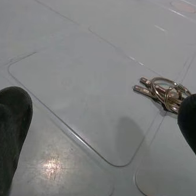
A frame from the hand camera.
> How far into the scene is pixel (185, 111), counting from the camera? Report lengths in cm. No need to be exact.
10
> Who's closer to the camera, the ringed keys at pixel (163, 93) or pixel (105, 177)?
pixel (105, 177)
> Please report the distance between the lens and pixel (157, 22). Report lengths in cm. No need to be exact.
33
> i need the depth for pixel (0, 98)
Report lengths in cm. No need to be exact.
9
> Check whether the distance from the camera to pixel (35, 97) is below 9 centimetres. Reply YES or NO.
NO
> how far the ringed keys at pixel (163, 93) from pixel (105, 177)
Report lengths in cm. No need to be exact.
9
